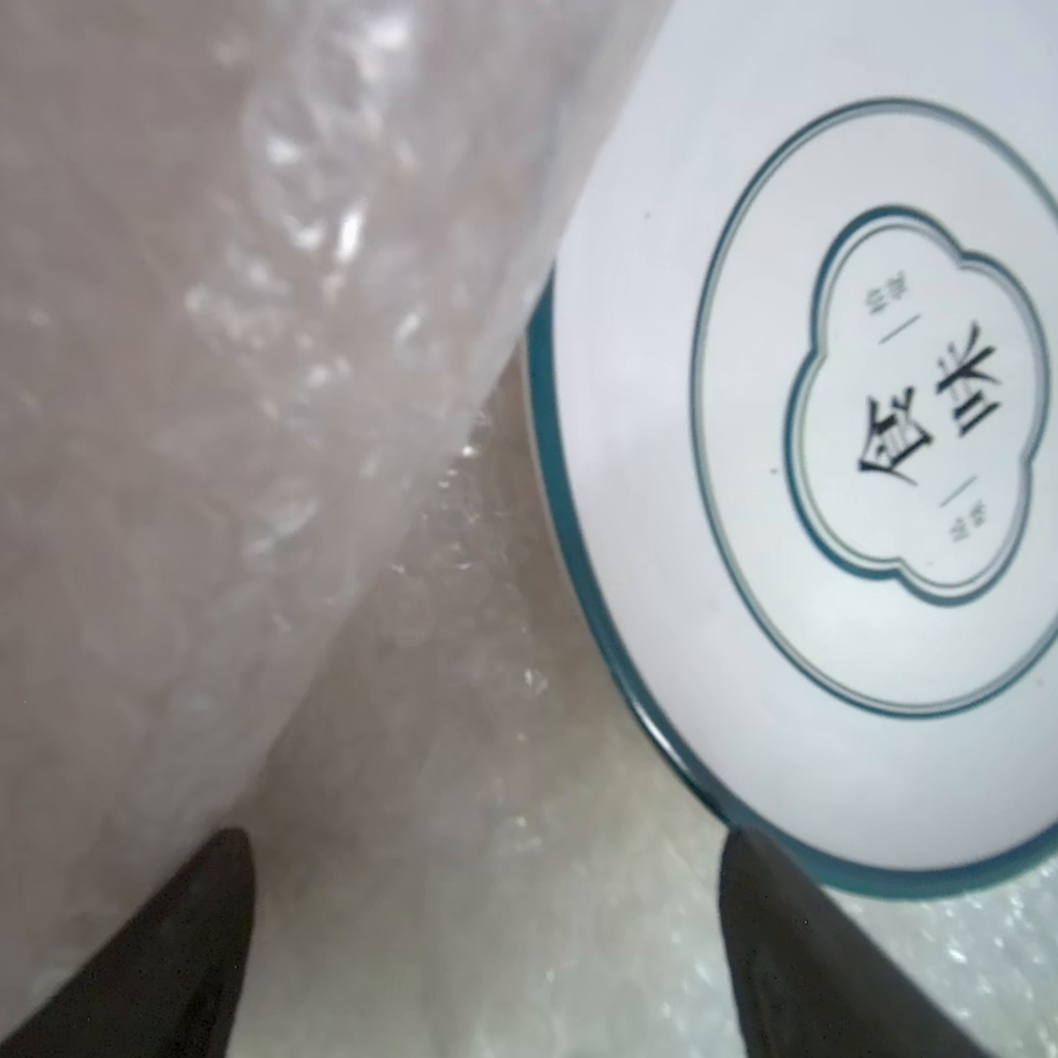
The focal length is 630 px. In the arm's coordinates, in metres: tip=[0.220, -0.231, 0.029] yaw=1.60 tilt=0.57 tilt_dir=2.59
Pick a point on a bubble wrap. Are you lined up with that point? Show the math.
Bubble wrap: at (490, 852)
Going straight down, the gripper lands at: (457, 825)
Error right in the image ≈ 0.006 m
Error up in the image ≈ -0.005 m
Image right, in the arm's axes = (cos(yaw), sin(yaw)) = (cos(1.60), sin(1.60)) = (-0.029, 1.000)
Image up, in the arm's axes = (-sin(yaw), cos(yaw)) = (-1.000, -0.029)
Move = error right × image right + error up × image up = 0.006 × (-0.029, 1.000) + (-0.005) × (-1.000, -0.029) = (0.005, 0.006) m
New position = tip + move = (0.220, -0.231) + (0.005, 0.006) = (0.225, -0.225) m
Distance to move = √(0.005² + 0.006²) = 0.008 m
Lined up (within 0.02 m)? 0.008 < 0.02, so yes
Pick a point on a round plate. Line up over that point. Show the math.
Round plate: at (890, 376)
Going straight down, the gripper lands at: (457, 825)
Error right in the image ≈ 0.092 m
Error up in the image ≈ 0.075 m
Image right, in the arm's axes = (cos(yaw), sin(yaw)) = (cos(1.60), sin(1.60)) = (-0.029, 1.000)
Image up, in the arm's axes = (-sin(yaw), cos(yaw)) = (-1.000, -0.029)
Move = error right × image right + error up × image up = 0.092 × (-0.029, 1.000) + 0.075 × (-1.000, -0.029) = (-0.078, 0.090) m
New position = tip + move = (0.220, -0.231) + (-0.078, 0.090) = (0.142, -0.141) m
Distance to move = √((-0.078)² + 0.090²) = 0.119 m
Lined up to begin with (within 0.02 m)? 0.119 ≥ 0.02, so no
